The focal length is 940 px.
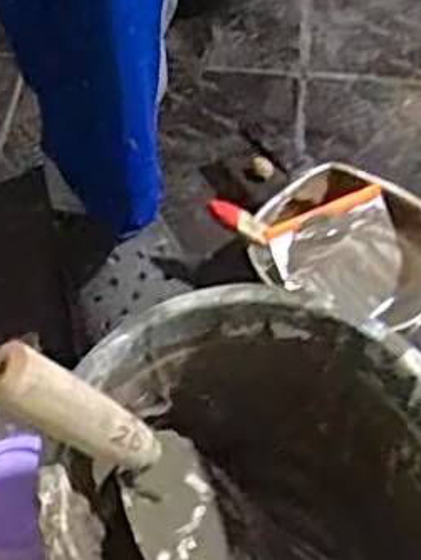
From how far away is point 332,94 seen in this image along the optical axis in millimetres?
1015

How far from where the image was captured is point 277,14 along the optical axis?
1076 millimetres

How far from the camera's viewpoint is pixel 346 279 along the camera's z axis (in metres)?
0.822

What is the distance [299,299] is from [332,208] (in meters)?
0.254

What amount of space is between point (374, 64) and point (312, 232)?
1.072ft

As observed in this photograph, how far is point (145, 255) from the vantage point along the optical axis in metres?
0.811

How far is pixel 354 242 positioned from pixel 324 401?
0.613ft

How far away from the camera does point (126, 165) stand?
0.672 metres

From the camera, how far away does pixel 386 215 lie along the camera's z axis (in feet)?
2.748

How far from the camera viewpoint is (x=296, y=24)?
1066 millimetres

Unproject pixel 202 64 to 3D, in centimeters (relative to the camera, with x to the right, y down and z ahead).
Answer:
(-1.0, -23.9, 103.3)

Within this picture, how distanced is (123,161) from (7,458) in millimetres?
248

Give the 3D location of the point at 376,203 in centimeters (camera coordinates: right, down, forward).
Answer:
(14.5, -6.8, 83.6)

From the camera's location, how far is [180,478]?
652mm

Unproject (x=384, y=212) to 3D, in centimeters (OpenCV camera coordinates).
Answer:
(15.3, -6.0, 83.8)

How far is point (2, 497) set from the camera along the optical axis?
0.716 meters

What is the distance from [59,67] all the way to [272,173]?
30.4 centimetres

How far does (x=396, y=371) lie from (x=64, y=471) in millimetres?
213
